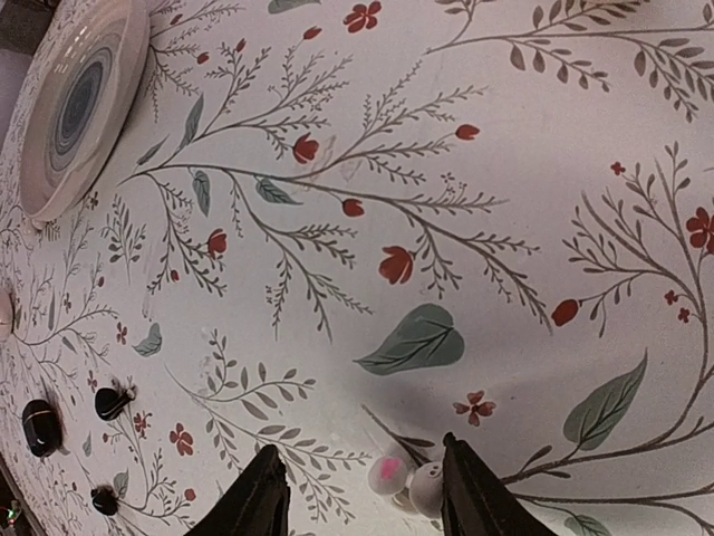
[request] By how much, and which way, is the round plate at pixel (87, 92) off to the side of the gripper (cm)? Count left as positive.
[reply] 20.2
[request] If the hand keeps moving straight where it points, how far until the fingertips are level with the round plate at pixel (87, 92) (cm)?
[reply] 18.6
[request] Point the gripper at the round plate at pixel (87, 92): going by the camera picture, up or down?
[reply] up
